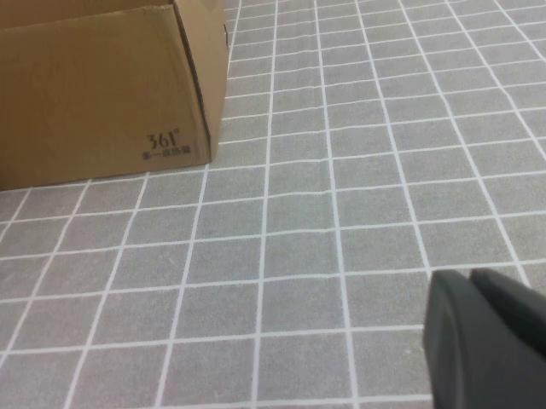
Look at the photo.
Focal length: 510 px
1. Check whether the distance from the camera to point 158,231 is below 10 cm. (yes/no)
no
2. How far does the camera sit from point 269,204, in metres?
0.357
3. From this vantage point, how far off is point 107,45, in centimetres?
32.9
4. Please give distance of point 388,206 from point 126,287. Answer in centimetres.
17.4
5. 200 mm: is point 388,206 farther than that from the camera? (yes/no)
yes
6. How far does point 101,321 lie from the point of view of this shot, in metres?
0.298
